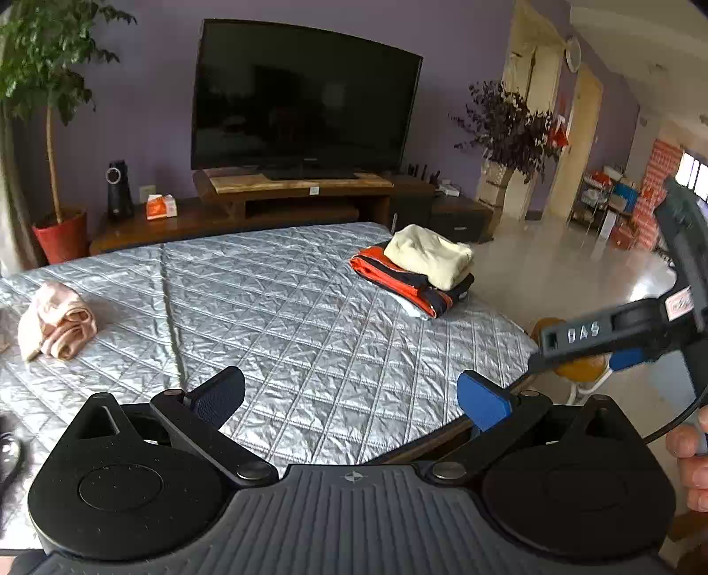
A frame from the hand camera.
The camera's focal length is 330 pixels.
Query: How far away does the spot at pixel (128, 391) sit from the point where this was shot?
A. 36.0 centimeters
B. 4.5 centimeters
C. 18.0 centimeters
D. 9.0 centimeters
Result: A. 36.0 centimeters
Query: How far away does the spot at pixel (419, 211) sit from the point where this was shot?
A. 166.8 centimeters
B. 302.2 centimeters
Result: A. 166.8 centimeters
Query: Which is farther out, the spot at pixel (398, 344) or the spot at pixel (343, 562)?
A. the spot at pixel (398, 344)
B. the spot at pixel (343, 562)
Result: A. the spot at pixel (398, 344)
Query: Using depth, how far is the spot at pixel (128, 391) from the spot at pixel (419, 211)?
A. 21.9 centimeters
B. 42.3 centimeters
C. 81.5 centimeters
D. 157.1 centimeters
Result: D. 157.1 centimeters
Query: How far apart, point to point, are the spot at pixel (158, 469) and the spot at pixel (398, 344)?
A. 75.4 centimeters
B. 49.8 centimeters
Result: B. 49.8 centimeters
